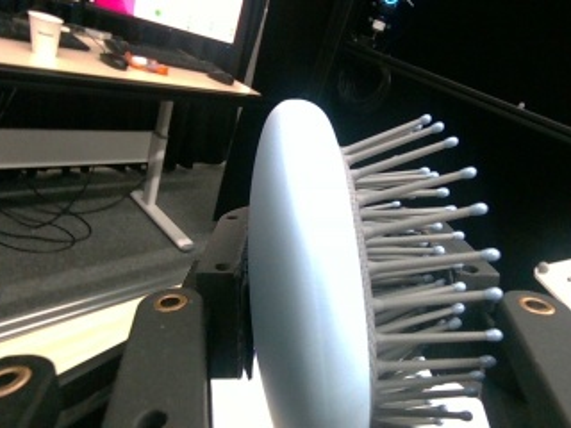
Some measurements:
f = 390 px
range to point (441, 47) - 121 centimetres
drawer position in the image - can't see any drawer
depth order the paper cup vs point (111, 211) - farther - point (111, 211)
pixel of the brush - (309, 295)
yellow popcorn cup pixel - not in this picture
